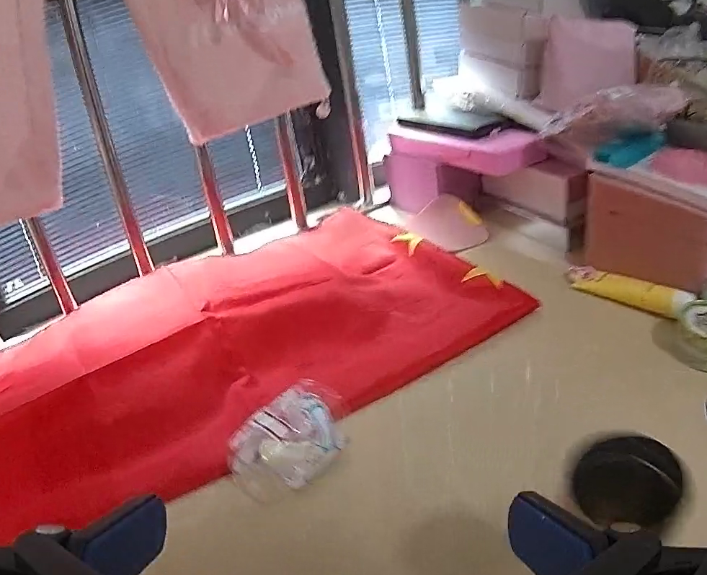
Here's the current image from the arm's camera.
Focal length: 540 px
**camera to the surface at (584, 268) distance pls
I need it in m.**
0.644m, roughly.

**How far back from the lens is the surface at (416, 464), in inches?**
Roughly 16.7in from the viewpoint.

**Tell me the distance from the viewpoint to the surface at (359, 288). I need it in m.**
The camera is 0.659m from the surface at (359, 288).

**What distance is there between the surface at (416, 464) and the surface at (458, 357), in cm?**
I get 14.8cm.

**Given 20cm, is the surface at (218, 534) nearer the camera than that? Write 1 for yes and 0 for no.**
0

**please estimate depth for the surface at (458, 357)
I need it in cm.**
53.9cm, roughly.

